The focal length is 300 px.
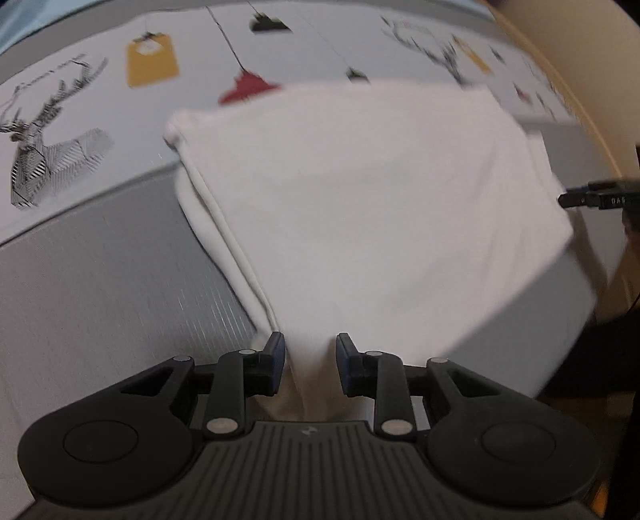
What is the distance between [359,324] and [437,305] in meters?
0.078

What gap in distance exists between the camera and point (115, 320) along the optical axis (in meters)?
0.175

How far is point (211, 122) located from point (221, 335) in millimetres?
176

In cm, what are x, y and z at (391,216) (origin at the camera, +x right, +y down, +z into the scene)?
(6.6, -4.3, 24.1)

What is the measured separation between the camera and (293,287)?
20.1 cm

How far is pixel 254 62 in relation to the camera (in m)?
0.279

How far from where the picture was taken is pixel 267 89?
269 millimetres

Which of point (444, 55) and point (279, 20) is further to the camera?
point (444, 55)

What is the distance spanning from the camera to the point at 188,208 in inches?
8.13

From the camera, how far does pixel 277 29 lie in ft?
1.026

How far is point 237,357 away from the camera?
99 millimetres

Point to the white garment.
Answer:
(359, 192)

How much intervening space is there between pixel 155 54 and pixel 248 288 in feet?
1.021

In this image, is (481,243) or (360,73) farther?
(360,73)

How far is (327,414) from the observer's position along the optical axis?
17.5cm

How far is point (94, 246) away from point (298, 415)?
19.2cm

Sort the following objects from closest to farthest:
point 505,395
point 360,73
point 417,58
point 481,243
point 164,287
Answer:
point 505,395 < point 164,287 < point 481,243 < point 360,73 < point 417,58

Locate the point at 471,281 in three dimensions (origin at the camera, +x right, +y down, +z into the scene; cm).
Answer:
(14.9, 1.3, 25.1)
